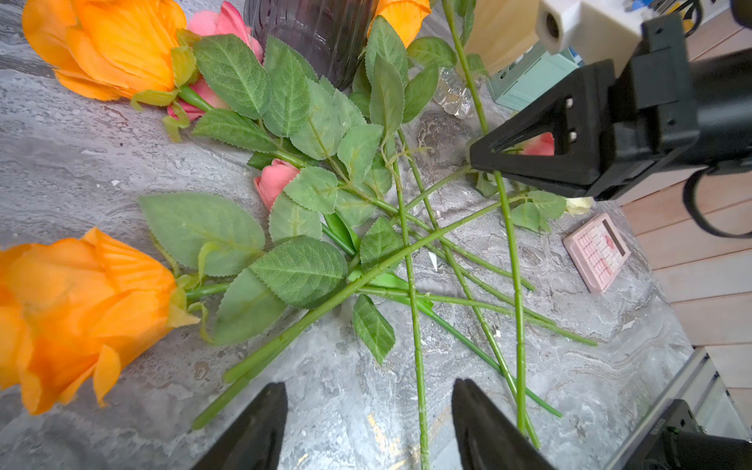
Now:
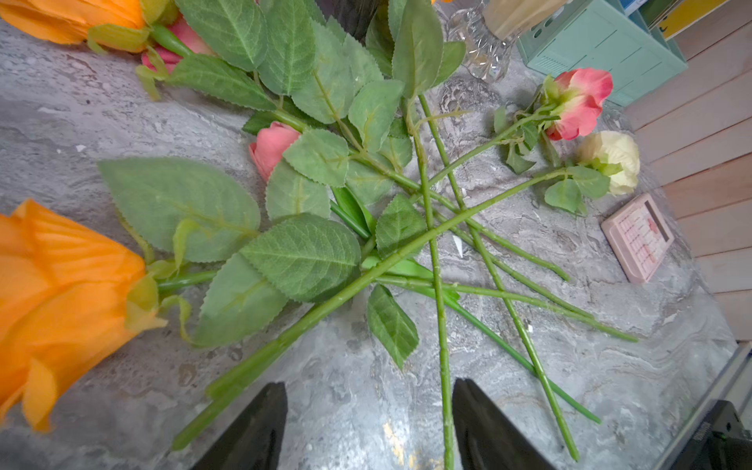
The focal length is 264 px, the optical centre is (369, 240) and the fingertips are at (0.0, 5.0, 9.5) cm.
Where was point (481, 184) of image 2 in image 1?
[453, 206]
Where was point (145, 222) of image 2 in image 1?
[173, 244]
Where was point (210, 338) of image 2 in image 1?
[223, 338]
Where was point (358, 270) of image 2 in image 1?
[344, 282]
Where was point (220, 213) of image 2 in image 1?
[232, 236]
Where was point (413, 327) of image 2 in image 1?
[391, 329]
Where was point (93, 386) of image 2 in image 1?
[125, 379]
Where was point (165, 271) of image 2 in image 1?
[191, 283]
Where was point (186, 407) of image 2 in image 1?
[200, 397]
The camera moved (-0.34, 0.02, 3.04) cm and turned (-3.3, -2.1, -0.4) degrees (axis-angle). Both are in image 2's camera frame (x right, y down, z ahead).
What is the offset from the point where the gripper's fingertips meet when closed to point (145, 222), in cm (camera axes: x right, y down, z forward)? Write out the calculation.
In image 1: (173, 244)
Lens distortion: small
Without the rotation = (173, 244) rotated by (3.3, 2.1, 0.4) degrees = (187, 228)
Parallax in x = 187 - 145 = 42 px
Pixels from centre = 187 - 369 = -182 px
Depth = (focal length * move right - pixels from centre * move ahead) / parallax = (264 * (-0.34) - (-182) * 3.04) / 42 = (-89.76 - (-553.28)) / 42 = 463.52 / 42 = 11.0 cm
Right of the camera = (x - centre x) * depth / focal length = (145 - 369) * 11.0 / 264 = -9.3 cm
Down from the camera = (y - centre y) * depth / focal length = (222 - 240) * 11.0 / 264 = -0.8 cm
From the fingertips = (right, down, depth) - fingertips = (-9.3, -0.8, 11.0) - (0.0, 5.0, 9.5) = (-9.3, -5.8, 1.5) cm
Between the fingers? no
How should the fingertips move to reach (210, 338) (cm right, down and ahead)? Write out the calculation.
In image 1: (223, 338)
Lens distortion: small
Without the rotation = (223, 338) rotated by (3.3, 2.1, 0.4) degrees = (237, 318)
Parallax in x = 237 - 210 = 27 px
Pixels from centre = 237 - 369 = -132 px
Depth = (focal length * move right - pixels from centre * move ahead) / parallax = (264 * (-0.34) - (-132) * 3.04) / 27 = (-89.76 - (-401.28)) / 27 = 311.52 / 27 = 11.5 cm
Right of the camera: about -6.9 cm
Down from the camera: about 4.0 cm
From the fingertips = (right, down, depth) - fingertips = (-6.9, 4.0, 11.5) - (0.0, 5.0, 9.5) = (-6.9, -1.0, 2.0) cm
Between the fingers? no
